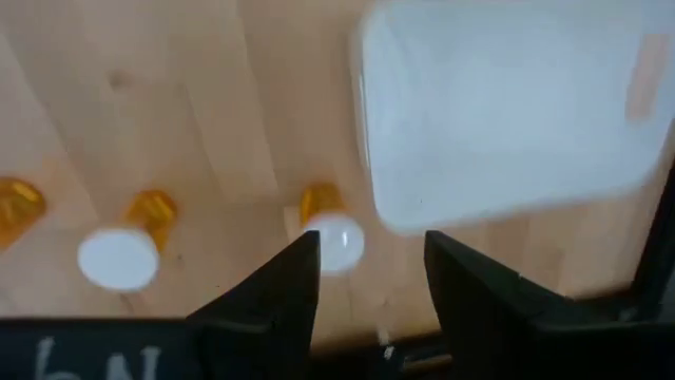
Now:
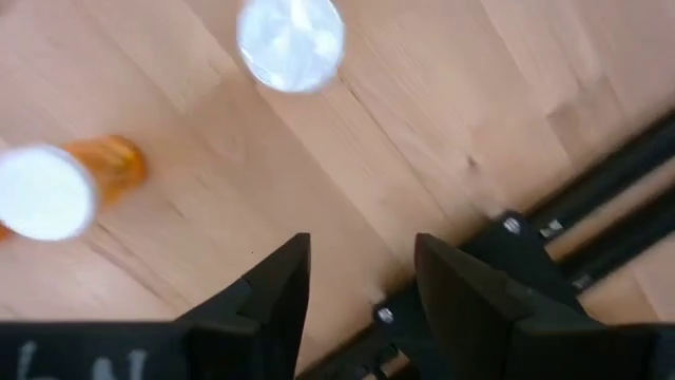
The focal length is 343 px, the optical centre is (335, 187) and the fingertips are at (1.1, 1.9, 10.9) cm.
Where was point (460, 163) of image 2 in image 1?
[380, 301]
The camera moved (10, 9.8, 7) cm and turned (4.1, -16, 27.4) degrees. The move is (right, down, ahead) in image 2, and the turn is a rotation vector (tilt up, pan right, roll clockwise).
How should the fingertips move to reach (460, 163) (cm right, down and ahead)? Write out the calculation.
Match in image 1: (380, 301)
Lens distortion: small
Corrected for the turn = (380, 301) rotated by (-4.1, 16, -27.4) degrees = (545, 279)
Disparity in y = 279 - 163 = 116 px
Pixels from centre = 279 - 187 = 92 px
Depth = (focal length * move down - pixels from centre * move ahead) / disparity = (343 * 9.8 - 92 * 7) / 116 = (3361.4 - 644) / 116 = 2717.4 / 116 = 23.4 cm
Right of the camera = (x - centre x) * depth / focal length = (460 - 335) * 23.4 / 343 = 8.5 cm
Down from the camera = (y - centre y) * depth / focal length = (163 - 187) * 23.4 / 343 = -1.6 cm
From the fingertips = (right, down, depth) - fingertips = (8.5, -1.6, 23.4) - (1.1, 1.9, 10.9) = (7.4, -3.5, 12.5) cm
Between the fingers? no
